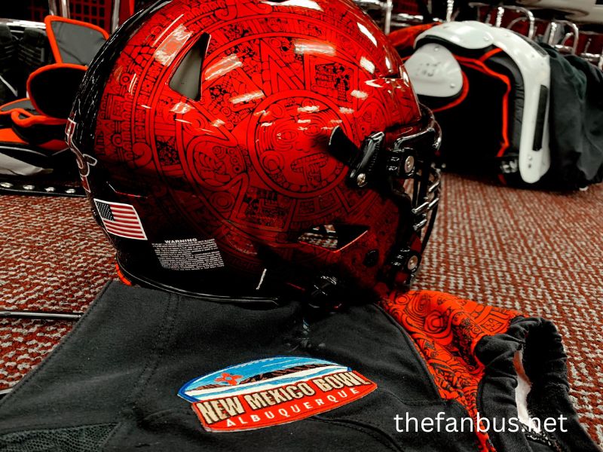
Pick the larger object: the helmet ear hole seen at (332,236) or the new mexico bowl patch. The new mexico bowl patch
Is the new mexico bowl patch nearer the camera than the helmet ear hole seen at (332,236), or is it the reverse? The new mexico bowl patch
Give me the depth of the warning label on helmet. In inches, please. 17.7in
If you measured straight from the new mexico bowl patch seen at (273,392) to the helmet ear hole seen at (332,236) with a ruler, what would you get? In inches, please. 6.1in
